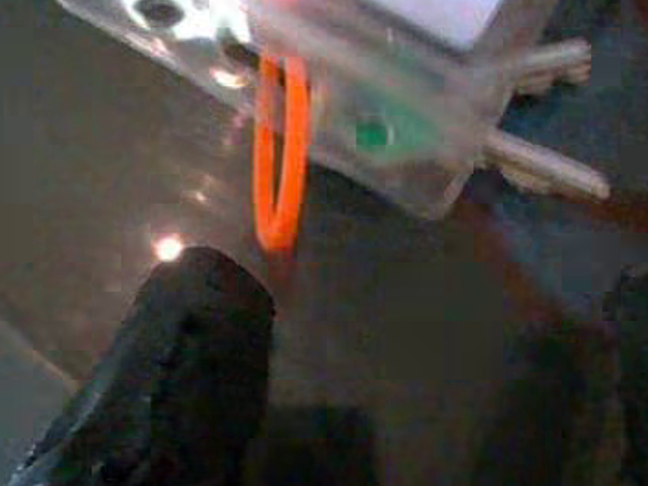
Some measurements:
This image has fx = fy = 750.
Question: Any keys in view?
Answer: Yes

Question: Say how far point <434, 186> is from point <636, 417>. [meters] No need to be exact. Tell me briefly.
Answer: It's about 0.05 m.

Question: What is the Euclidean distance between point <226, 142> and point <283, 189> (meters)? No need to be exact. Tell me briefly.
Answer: It's about 0.02 m.

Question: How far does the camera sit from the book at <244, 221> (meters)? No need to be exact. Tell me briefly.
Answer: I can't tell, because I don't see any book.

